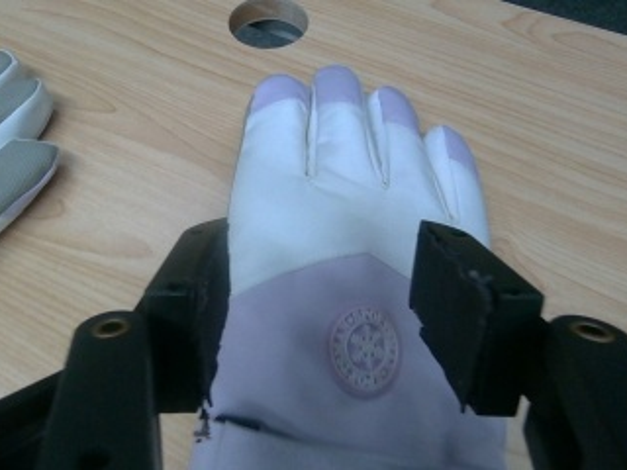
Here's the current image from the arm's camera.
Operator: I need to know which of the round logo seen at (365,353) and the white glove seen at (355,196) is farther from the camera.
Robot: the white glove
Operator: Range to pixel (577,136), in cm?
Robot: 23.5 cm
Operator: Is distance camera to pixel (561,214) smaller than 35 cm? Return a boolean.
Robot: true
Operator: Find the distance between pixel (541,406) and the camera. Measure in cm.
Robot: 7.0 cm
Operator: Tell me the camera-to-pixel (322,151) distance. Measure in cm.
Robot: 17.3 cm
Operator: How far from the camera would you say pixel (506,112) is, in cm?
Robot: 24.1 cm
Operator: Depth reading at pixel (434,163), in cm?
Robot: 18.7 cm
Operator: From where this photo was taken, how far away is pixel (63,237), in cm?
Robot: 19.0 cm
